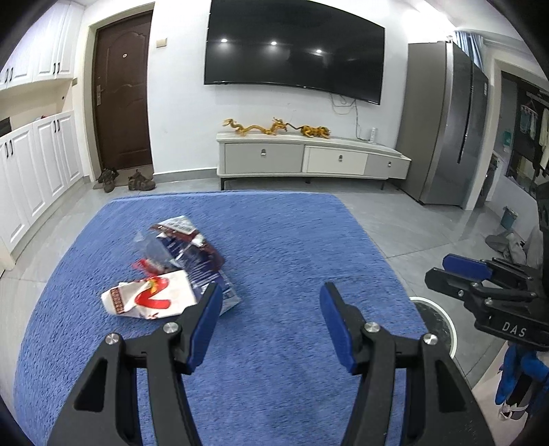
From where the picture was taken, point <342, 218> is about 424 mm away.
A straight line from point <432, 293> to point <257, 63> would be 1842 mm long.
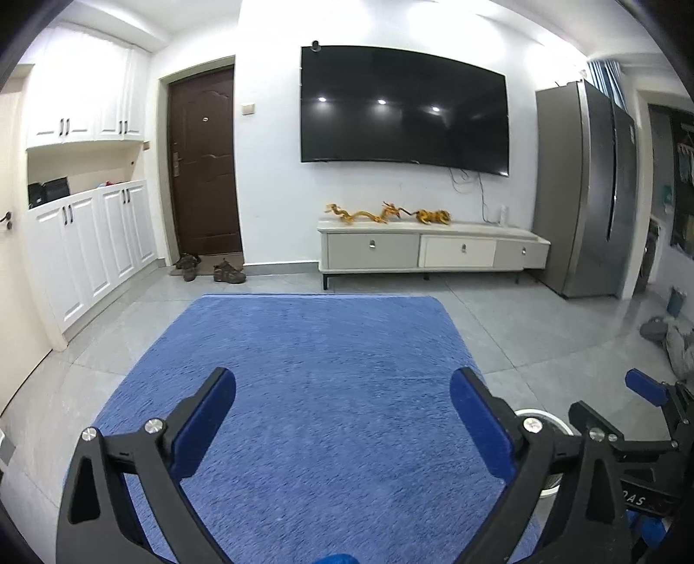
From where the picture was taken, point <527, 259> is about 1674 mm away.
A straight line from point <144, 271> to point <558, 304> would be 3512 mm long.
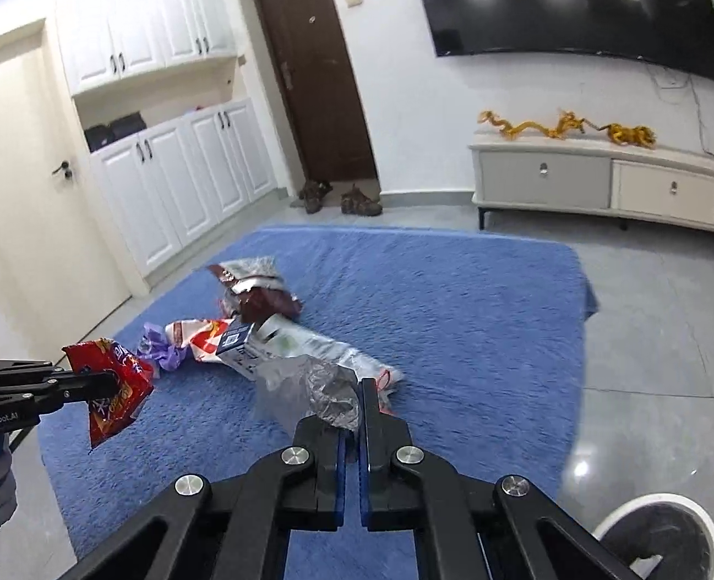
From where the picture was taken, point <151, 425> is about 279 mm away.
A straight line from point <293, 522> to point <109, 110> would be 2456 mm long.
